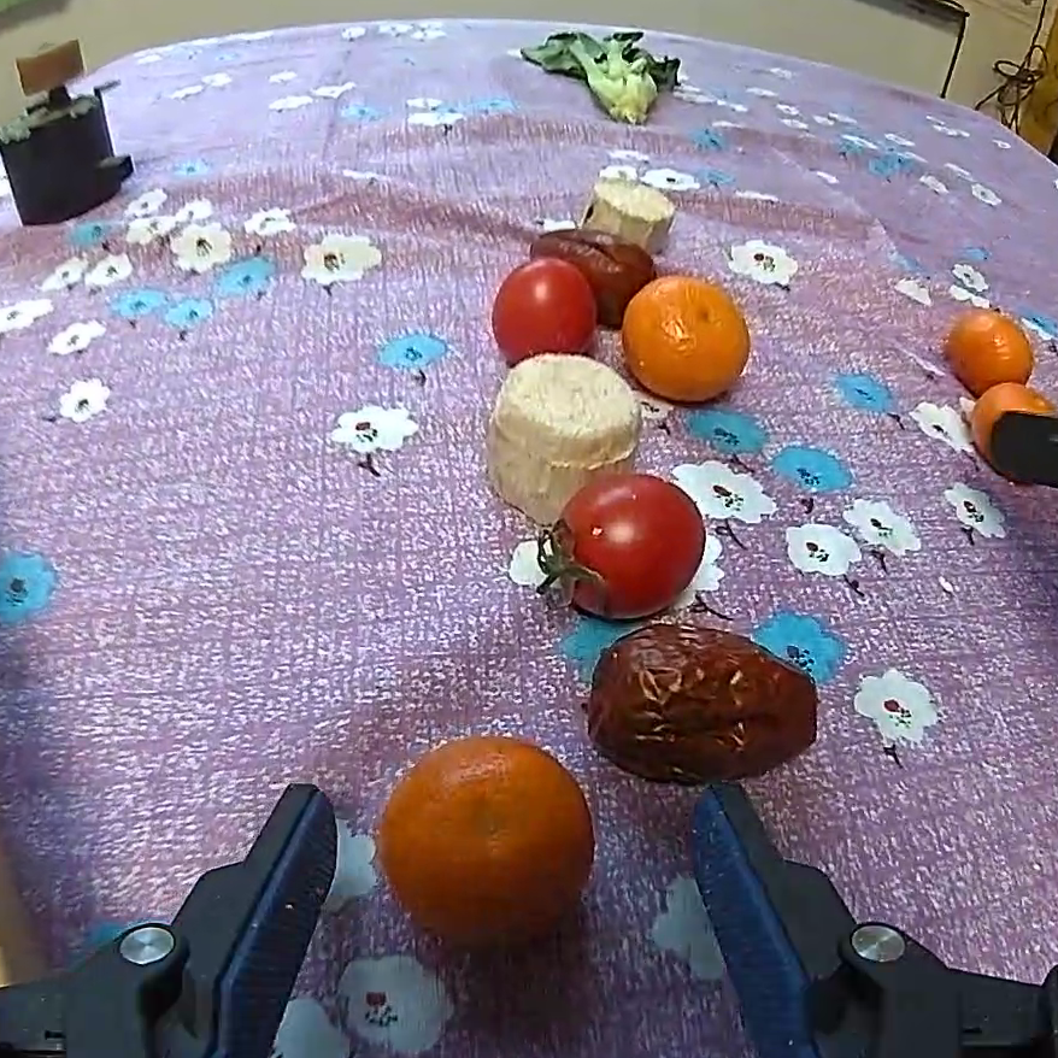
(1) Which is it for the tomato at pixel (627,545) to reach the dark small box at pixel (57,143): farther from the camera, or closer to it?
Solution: farther
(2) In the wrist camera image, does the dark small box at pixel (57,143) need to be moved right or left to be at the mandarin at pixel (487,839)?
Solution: right
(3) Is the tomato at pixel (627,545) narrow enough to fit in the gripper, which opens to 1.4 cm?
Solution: no
